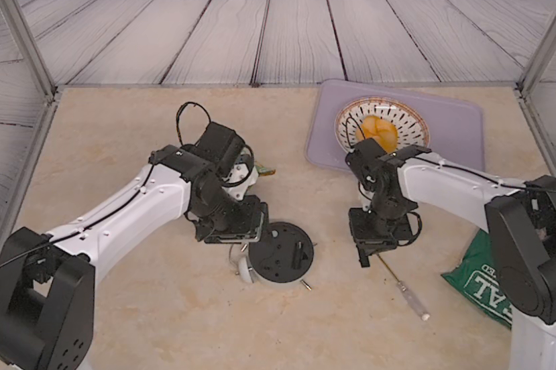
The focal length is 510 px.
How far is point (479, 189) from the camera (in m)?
0.589
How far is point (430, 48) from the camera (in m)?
1.192
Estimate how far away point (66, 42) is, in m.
1.178
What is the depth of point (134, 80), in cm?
126.3
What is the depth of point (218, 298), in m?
0.897
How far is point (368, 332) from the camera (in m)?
0.861
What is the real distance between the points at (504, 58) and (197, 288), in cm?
88.7
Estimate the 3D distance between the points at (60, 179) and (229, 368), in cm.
53.0
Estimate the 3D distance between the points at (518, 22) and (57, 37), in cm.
104.4
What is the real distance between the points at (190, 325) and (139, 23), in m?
0.644
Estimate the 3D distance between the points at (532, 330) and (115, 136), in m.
0.894
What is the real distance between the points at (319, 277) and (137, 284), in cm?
33.2
